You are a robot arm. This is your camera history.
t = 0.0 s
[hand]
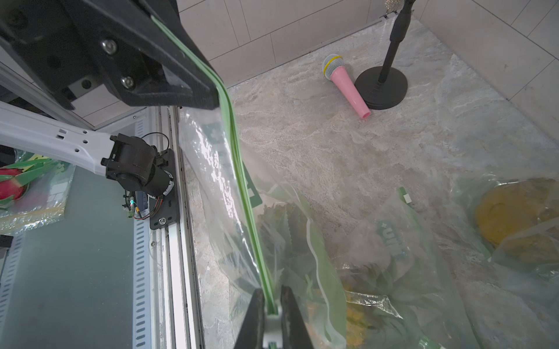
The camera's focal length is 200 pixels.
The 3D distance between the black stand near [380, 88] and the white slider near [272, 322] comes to 53.1 centimeters.
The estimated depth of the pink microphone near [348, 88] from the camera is 46.1 centimeters.
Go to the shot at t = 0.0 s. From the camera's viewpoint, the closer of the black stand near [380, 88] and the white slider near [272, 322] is the white slider.
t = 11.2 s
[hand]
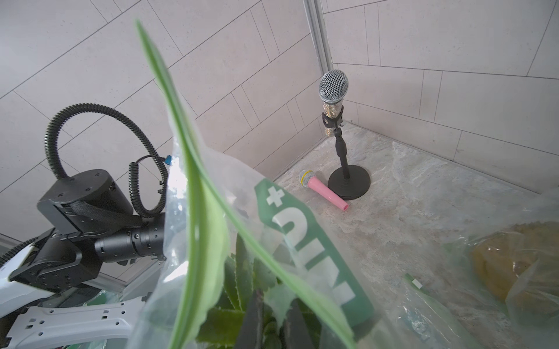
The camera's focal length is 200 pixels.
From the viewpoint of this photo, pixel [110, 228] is 24.6 centimeters away.
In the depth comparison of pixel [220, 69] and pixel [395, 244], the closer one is pixel [395, 244].
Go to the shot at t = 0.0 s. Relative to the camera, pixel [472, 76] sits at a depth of 43.7 centimeters.
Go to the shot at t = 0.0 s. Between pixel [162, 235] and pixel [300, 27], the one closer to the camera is pixel [162, 235].
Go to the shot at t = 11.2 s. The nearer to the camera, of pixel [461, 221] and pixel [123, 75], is pixel [461, 221].
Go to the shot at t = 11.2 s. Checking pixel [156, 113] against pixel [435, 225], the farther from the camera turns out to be pixel [156, 113].
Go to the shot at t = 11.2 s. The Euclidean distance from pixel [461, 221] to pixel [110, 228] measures 61.2 centimeters.
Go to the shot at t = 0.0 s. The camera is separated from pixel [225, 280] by 39.0 centimeters.
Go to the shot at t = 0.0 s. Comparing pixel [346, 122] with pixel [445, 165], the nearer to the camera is pixel [445, 165].
